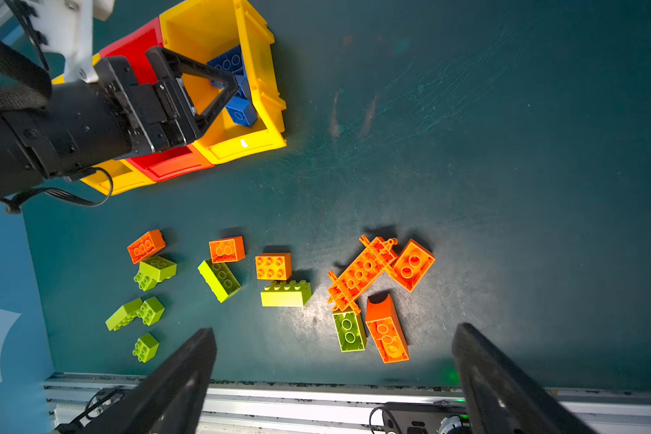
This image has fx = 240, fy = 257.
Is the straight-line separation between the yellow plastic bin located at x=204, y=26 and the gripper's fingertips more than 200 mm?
yes

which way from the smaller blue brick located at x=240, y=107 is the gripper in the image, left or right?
right

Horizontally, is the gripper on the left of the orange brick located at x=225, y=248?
no

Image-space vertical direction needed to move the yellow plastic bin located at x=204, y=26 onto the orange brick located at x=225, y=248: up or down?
down

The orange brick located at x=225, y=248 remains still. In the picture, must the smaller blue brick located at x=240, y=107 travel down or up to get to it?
down

